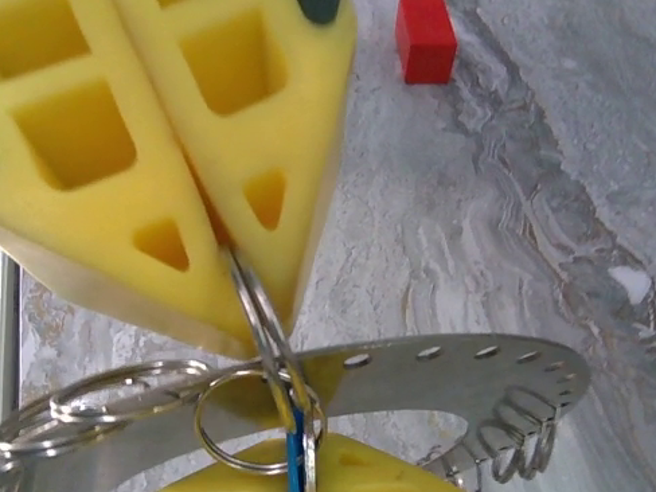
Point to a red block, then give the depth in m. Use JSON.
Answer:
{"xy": [426, 38], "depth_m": 0.336}

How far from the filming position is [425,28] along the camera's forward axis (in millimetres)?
342

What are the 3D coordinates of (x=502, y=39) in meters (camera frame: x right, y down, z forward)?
(0.124, -0.148, 0.389)

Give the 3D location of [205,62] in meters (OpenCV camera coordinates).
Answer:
(-0.014, -0.021, 0.061)

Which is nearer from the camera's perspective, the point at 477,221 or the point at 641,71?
the point at 477,221

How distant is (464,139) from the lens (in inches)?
12.77

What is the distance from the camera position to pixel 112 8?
5.6cm

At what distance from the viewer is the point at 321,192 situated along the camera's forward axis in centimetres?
6.4

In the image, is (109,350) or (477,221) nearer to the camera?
(109,350)

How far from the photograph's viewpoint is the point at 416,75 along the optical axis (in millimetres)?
350

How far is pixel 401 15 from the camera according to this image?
1.184ft

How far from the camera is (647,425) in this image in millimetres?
221

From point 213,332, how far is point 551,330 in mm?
223

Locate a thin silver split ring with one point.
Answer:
(254, 304)

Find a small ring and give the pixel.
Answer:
(233, 448)

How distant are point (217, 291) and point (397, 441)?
0.179 metres

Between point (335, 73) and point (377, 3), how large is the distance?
1.291 feet

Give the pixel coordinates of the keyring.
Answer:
[455, 371]

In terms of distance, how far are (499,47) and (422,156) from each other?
129mm

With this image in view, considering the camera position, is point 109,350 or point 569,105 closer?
point 109,350

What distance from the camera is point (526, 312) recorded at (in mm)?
252

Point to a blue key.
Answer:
[293, 460]
